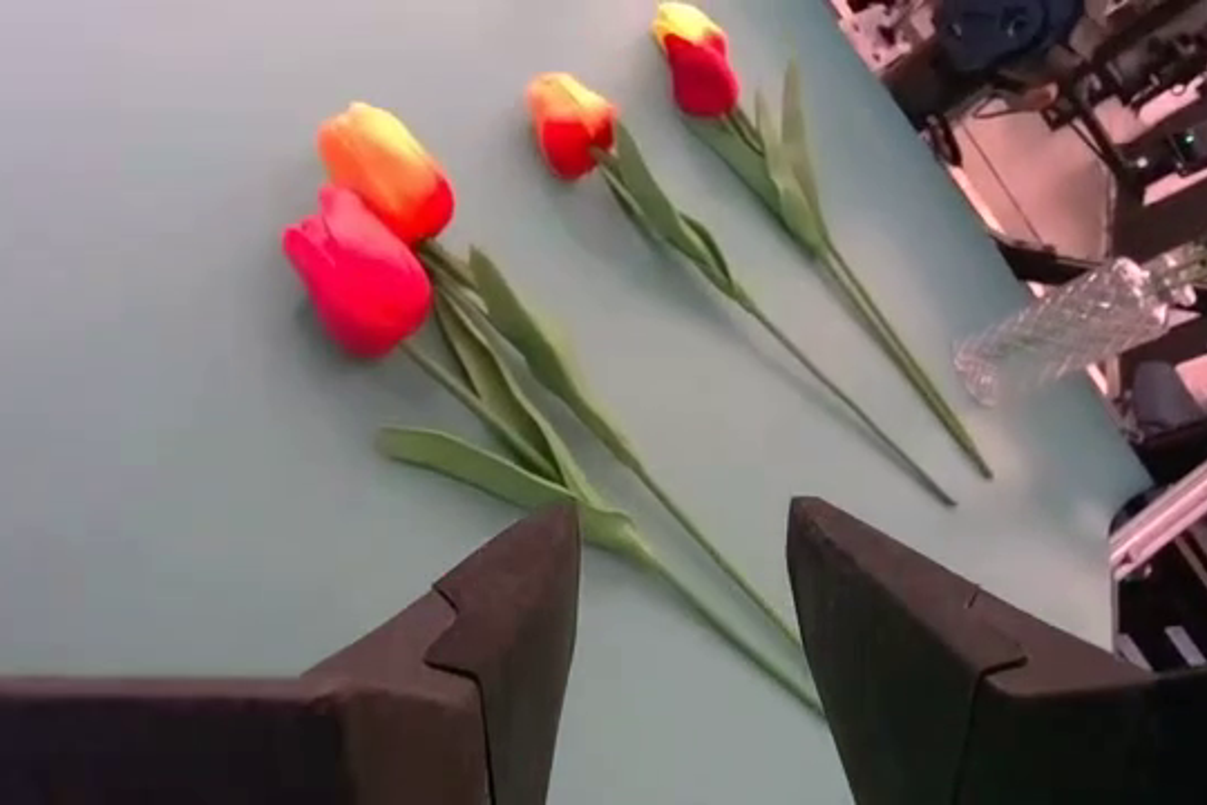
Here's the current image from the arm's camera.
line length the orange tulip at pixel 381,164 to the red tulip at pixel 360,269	3.7 centimetres
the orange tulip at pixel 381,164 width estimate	2.4 centimetres
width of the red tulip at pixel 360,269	4.2 centimetres
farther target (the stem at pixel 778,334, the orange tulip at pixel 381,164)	the stem
